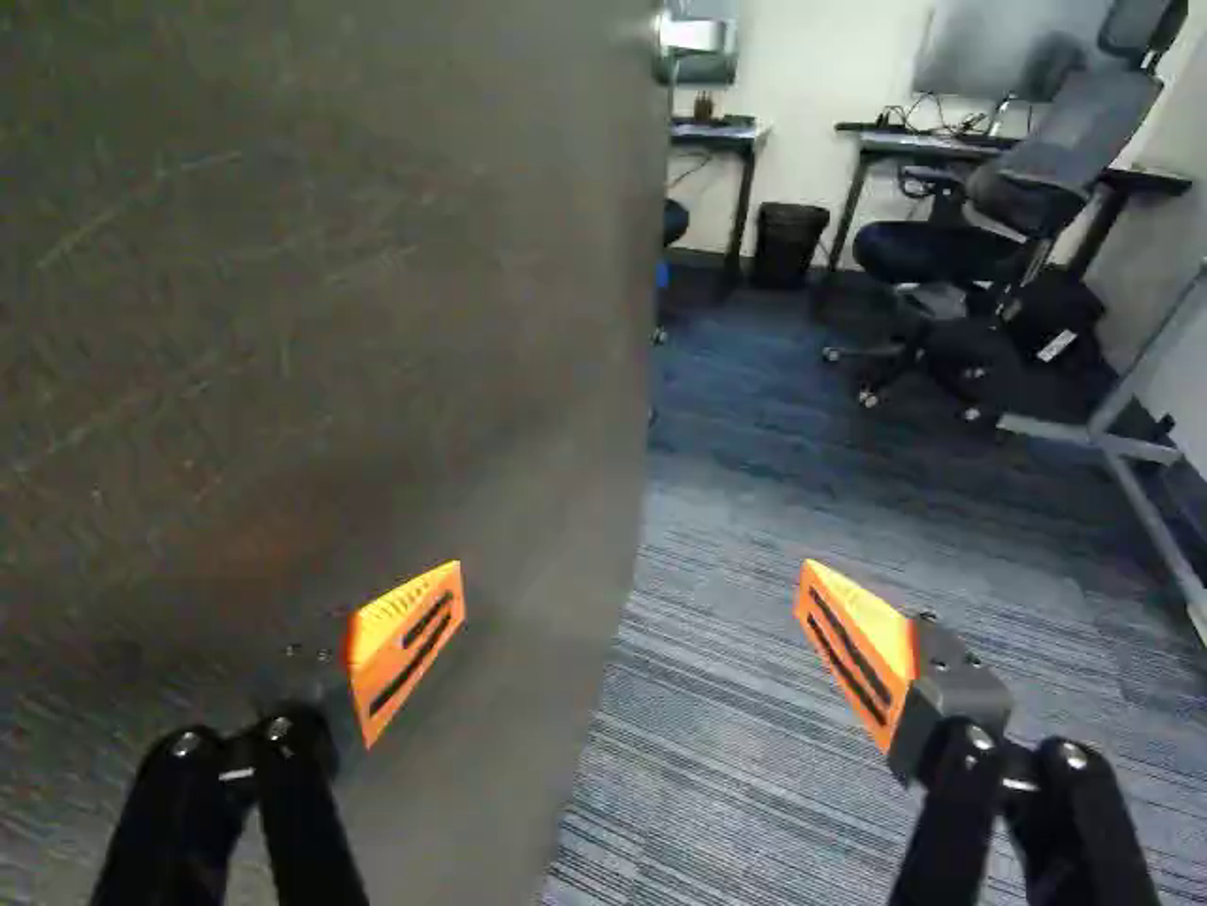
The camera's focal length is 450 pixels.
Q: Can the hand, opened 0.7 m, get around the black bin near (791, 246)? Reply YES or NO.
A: YES
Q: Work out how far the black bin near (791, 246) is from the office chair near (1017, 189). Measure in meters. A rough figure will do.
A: 1.2 m
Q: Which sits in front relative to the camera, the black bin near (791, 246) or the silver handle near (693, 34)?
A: the silver handle
